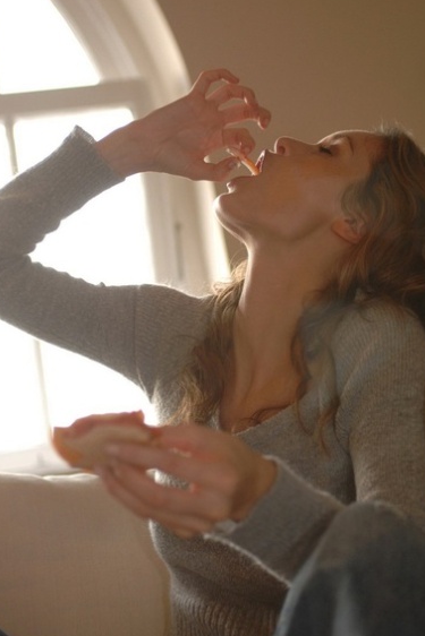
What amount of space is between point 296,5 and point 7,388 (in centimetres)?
135

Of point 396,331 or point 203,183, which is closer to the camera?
point 396,331

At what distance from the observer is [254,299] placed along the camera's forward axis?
5.46 ft

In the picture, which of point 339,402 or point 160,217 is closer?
point 339,402

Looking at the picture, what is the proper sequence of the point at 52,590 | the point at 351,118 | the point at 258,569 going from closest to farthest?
the point at 258,569, the point at 52,590, the point at 351,118

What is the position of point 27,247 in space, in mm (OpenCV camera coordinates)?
(-322, -124, 1740)

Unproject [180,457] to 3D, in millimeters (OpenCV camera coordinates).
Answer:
(-31, 136, 971)

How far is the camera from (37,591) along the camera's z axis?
171cm

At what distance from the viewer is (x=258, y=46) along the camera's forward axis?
273 centimetres

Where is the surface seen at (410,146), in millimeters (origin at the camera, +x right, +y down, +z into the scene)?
(344, -298, 1719)

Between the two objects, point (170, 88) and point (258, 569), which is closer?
point (258, 569)

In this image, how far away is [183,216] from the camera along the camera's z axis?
293cm

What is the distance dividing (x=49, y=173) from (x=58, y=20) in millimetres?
1422

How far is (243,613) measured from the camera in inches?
58.2

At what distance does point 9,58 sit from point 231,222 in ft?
5.21

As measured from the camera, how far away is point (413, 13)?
2805mm

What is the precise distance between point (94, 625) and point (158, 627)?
0.11 m

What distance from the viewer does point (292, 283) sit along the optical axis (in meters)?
1.65

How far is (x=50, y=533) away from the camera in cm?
176

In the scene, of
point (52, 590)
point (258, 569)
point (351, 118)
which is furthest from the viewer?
point (351, 118)

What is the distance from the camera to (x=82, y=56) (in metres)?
2.99

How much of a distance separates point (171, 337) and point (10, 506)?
414 millimetres

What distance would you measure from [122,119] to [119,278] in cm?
48
